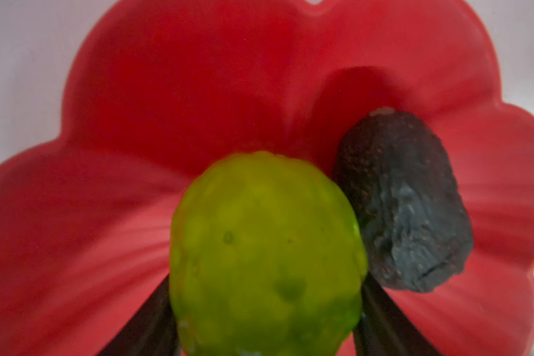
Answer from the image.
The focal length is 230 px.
the 3d offset from hand to the blackish avocado @ [393, 175] in hand frame
Answer: 5.3 cm to the right, 3.4 cm up and 1.9 cm forward in the gripper frame.
